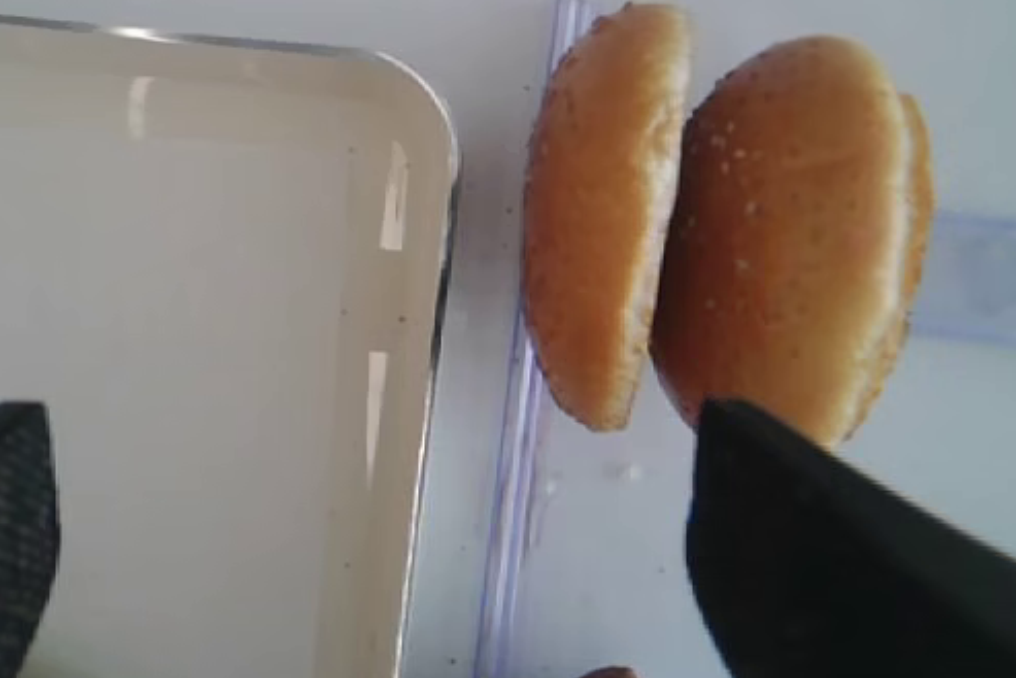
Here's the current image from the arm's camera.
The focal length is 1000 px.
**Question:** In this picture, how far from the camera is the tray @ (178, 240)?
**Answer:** The depth of the tray @ (178, 240) is 29.0cm.

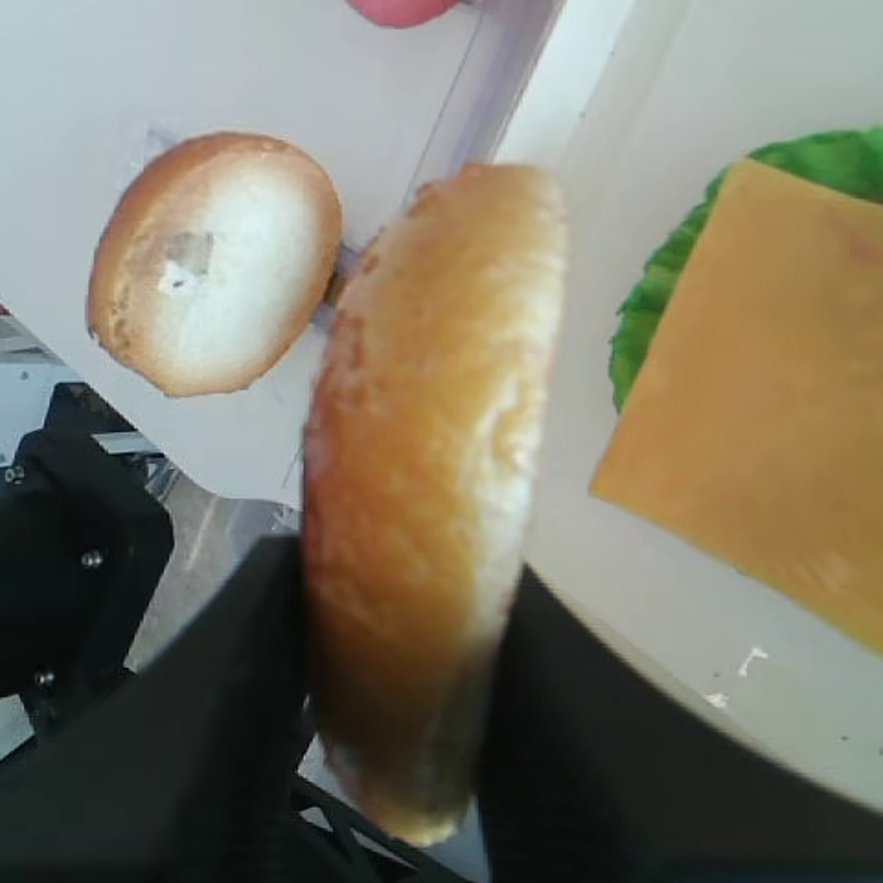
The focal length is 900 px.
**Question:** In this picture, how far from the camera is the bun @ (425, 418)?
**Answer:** The depth of the bun @ (425, 418) is 8.9cm.

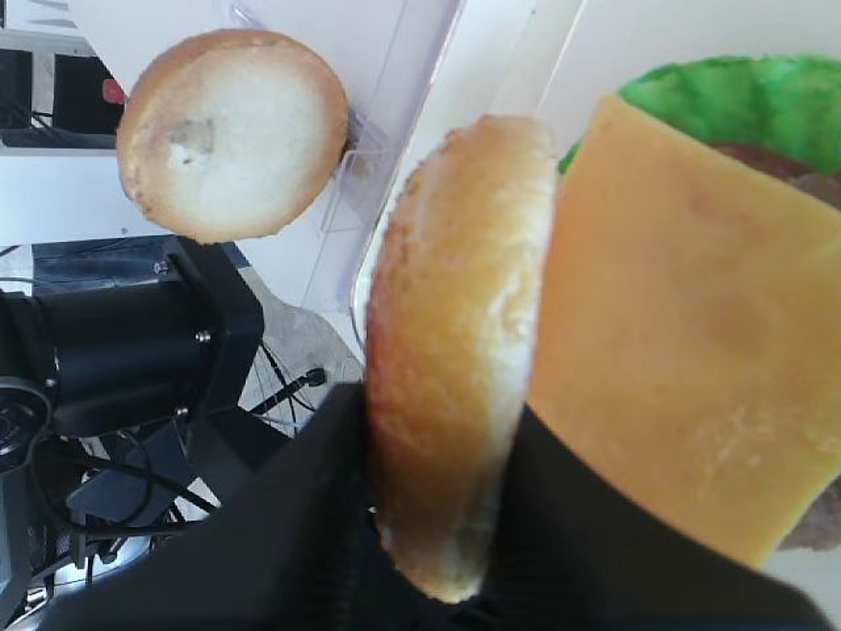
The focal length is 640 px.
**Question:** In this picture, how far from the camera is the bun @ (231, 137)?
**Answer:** The depth of the bun @ (231, 137) is 26.1cm.

